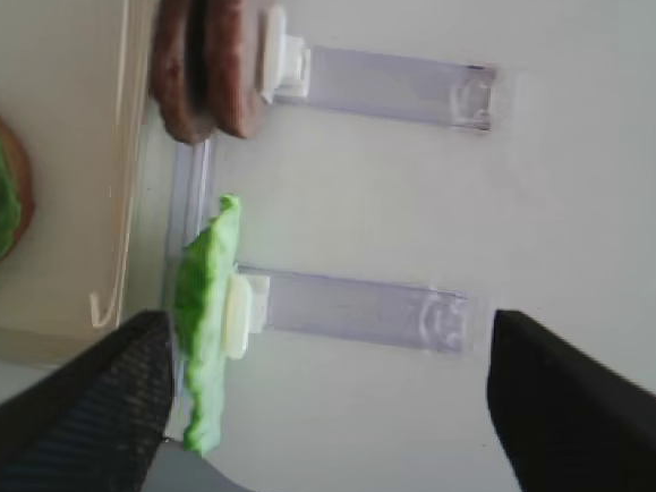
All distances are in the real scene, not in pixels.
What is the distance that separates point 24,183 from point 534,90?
279 millimetres

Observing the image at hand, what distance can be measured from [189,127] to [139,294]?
0.118 m

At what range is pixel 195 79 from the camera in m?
0.224

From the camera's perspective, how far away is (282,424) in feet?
1.044

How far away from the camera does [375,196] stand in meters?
0.306

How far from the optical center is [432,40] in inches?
11.77

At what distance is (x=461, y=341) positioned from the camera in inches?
12.30

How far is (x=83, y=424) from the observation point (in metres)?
0.083

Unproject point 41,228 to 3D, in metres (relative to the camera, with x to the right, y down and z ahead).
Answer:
(-0.158, -0.010, 0.309)

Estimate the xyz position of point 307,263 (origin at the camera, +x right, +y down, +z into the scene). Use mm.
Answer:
(-11, 10, 310)

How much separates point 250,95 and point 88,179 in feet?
0.396

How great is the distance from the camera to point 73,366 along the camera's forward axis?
9.3 cm

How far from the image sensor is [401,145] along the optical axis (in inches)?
11.96

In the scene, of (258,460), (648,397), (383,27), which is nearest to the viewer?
(648,397)

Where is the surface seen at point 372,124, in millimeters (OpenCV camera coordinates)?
(24, -67, 303)

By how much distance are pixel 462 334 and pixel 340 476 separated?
10.7cm

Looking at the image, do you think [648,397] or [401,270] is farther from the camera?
[401,270]

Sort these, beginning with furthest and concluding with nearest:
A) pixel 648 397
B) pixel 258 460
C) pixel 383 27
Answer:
pixel 258 460 > pixel 383 27 > pixel 648 397

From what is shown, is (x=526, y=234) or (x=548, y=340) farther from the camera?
(x=526, y=234)

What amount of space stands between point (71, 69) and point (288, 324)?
0.600 ft

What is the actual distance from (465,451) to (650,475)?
271 mm

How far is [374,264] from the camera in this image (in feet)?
1.015

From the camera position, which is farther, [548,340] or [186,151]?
[186,151]
